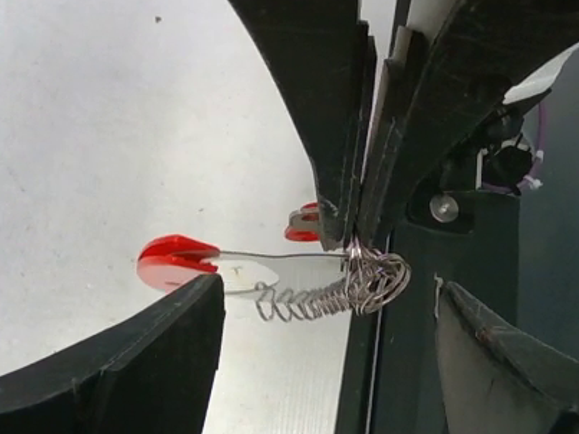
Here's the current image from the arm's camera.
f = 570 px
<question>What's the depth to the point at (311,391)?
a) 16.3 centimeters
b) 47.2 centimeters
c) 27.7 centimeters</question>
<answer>b) 47.2 centimeters</answer>
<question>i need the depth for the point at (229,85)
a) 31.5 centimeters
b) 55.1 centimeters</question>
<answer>b) 55.1 centimeters</answer>
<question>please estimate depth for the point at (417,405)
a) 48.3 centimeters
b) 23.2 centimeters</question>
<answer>a) 48.3 centimeters</answer>
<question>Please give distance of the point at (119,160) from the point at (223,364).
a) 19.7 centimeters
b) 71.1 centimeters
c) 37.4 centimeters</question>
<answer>a) 19.7 centimeters</answer>
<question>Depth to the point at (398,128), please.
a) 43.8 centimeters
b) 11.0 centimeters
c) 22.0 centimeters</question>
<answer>b) 11.0 centimeters</answer>
